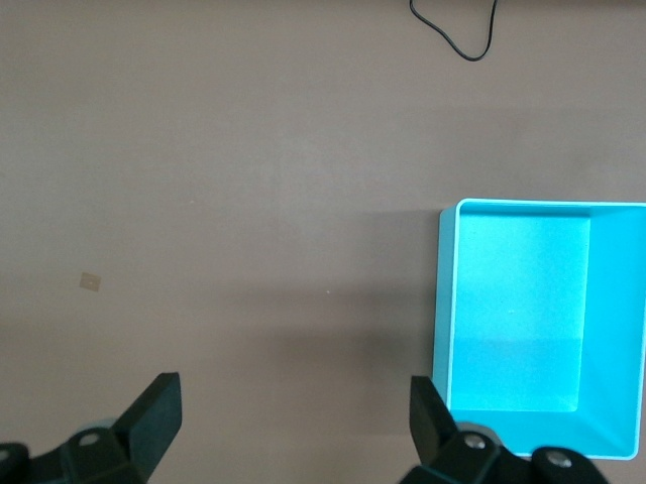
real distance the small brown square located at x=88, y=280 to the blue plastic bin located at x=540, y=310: 27in
